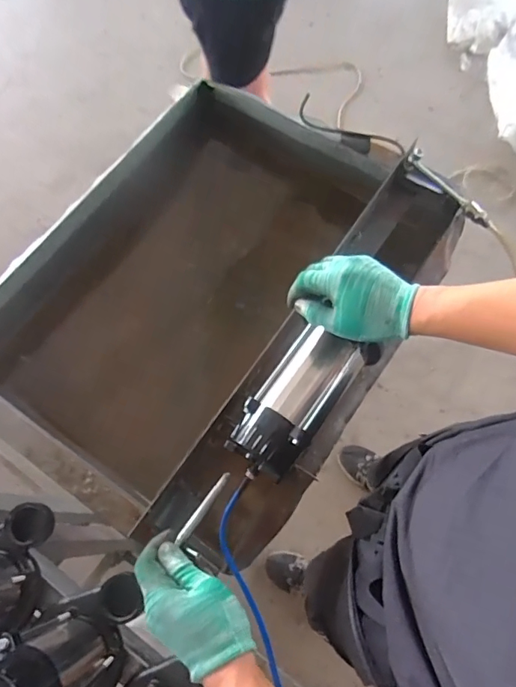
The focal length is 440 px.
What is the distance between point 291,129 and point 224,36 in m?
0.554

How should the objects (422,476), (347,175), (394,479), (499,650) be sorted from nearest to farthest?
(499,650), (422,476), (394,479), (347,175)

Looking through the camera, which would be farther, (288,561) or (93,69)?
(93,69)

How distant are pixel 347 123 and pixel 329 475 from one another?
4.841ft

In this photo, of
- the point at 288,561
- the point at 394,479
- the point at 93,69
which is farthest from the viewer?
the point at 93,69

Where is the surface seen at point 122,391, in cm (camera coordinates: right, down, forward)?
(-26.5, 9.7, 84.1)

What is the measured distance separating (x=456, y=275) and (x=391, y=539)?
1341 millimetres

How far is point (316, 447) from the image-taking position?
609mm

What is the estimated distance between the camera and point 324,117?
2.084 meters

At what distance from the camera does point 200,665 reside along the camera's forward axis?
347 mm

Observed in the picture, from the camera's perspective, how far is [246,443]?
516 millimetres

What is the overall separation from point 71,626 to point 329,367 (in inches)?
17.64

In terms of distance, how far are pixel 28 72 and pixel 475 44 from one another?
1846 millimetres

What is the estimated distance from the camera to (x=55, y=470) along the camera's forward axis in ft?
1.935

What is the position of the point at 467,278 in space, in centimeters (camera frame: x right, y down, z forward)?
(71.1, -21.3, 155.1)

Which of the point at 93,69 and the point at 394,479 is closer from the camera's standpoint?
the point at 394,479

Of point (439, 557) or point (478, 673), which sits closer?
point (478, 673)

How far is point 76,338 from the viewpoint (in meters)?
0.818

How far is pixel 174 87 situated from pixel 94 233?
123.7 centimetres

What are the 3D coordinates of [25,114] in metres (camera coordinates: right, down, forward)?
(-0.907, -0.879, 1.769)

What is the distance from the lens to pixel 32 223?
167.4 centimetres

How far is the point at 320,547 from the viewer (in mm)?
1266

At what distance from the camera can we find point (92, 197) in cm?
80.9
